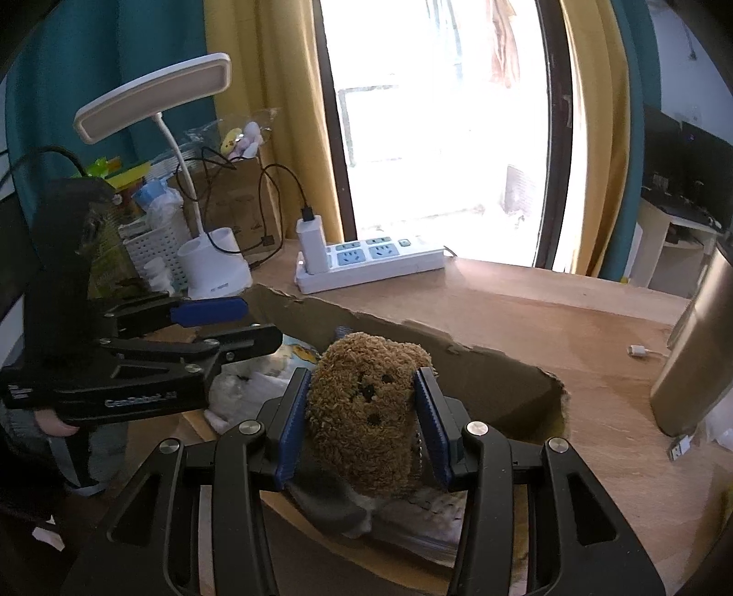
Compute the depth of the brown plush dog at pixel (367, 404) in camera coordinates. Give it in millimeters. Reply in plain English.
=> Approximately 104 millimeters.
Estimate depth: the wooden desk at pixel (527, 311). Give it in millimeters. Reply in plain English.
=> 267 millimeters, roughly.
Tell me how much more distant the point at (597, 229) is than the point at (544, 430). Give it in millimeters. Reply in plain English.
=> My estimate is 465 millimeters.
